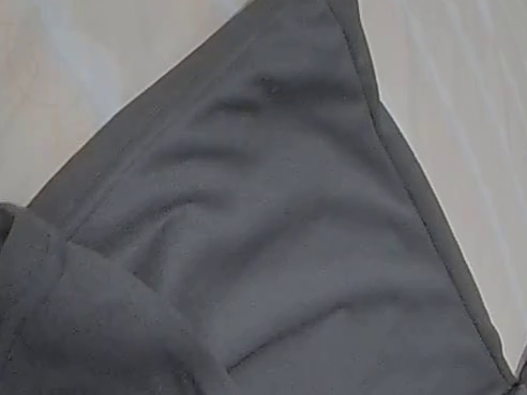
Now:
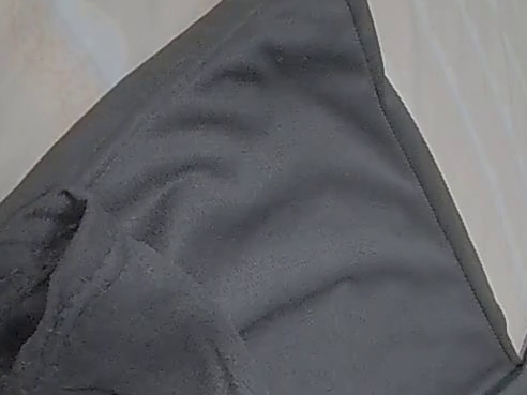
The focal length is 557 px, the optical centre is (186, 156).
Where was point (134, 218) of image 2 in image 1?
[129, 252]
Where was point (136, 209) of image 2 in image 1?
[131, 242]
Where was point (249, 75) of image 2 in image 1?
[244, 106]
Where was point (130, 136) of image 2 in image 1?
[124, 170]
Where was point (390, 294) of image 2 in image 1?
[385, 320]
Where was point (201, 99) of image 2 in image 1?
[197, 131]
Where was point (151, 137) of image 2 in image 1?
[146, 170]
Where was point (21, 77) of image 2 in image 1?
[17, 112]
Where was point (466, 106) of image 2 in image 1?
[462, 127]
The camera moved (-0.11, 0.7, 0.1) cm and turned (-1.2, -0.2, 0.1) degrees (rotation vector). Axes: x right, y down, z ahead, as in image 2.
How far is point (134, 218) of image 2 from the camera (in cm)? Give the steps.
Same point in image 1: (129, 252)
Lens distortion: small
Without the rotation = (129, 252) rotated by (1.2, 0.2, -0.1) degrees = (131, 240)
Shift in y = 240 - 218 = 22 px
Pixels from centre = 240 - 156 = 84 px
Depth = (focal length · move down - pixels from centre · move ahead) / shift = (557 · 0.7 - 84 · 0.1) / 22 = (389.9 - 8.4) / 22 = 381.5 / 22 = 17.3 cm
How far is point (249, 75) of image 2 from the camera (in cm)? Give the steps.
Same point in image 1: (244, 106)
Lens distortion: small
Without the rotation = (244, 106) rotated by (1.2, 0.2, -0.1) degrees = (246, 94)
Shift in y = 94 - 75 = 19 px
Pixels from centre = 94 - 156 = -62 px
Depth = (focal length · move down - pixels from centre · move ahead) / shift = (557 · 0.7 - (-62) · 0.1) / 19 = (389.9 - (-6.2)) / 19 = 396.1 / 19 = 20.8 cm
